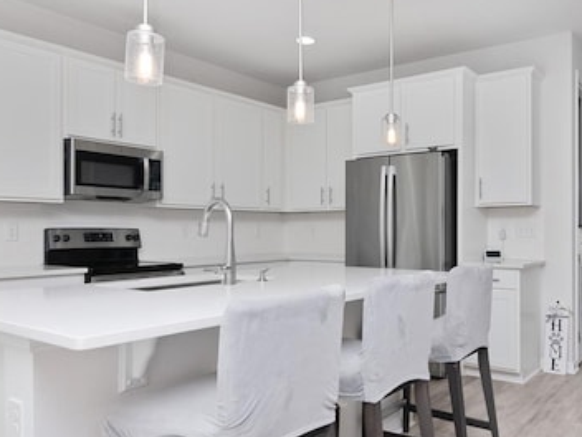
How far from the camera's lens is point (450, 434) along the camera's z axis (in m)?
2.92

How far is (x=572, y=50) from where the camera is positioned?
418 cm

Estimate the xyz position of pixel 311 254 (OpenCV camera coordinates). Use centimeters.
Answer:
(22, 36, 574)

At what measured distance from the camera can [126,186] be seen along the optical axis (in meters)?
4.23

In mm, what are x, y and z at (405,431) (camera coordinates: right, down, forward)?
(615, 1129, 2923)

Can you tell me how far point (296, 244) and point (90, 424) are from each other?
441cm

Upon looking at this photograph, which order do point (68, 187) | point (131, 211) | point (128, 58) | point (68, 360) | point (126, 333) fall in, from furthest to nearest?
1. point (131, 211)
2. point (68, 187)
3. point (128, 58)
4. point (68, 360)
5. point (126, 333)

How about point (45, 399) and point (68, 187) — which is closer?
point (45, 399)

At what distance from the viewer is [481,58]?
4636 millimetres

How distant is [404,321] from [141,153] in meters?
2.96

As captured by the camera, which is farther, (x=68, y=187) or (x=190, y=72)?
(x=190, y=72)

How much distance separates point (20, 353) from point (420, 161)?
129 inches

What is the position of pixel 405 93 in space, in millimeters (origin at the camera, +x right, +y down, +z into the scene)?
(938, -1010, 4480)

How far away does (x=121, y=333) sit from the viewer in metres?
1.31

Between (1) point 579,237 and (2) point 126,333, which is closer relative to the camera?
(2) point 126,333

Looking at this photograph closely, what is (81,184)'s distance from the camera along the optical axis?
394 cm

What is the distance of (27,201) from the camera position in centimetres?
376

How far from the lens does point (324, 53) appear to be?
491cm

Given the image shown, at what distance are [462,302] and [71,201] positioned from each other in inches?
113

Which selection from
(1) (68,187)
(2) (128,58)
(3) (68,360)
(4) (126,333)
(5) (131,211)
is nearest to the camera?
(4) (126,333)

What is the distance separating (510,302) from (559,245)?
2.38 feet

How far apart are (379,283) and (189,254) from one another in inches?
135

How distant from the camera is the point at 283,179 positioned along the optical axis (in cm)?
566
